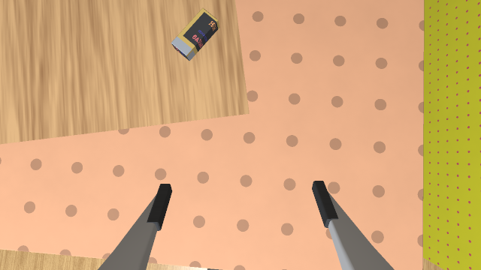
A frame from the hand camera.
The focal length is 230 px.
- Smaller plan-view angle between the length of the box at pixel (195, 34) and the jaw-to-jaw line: 48°
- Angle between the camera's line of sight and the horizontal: 85°
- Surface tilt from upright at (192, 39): 90°
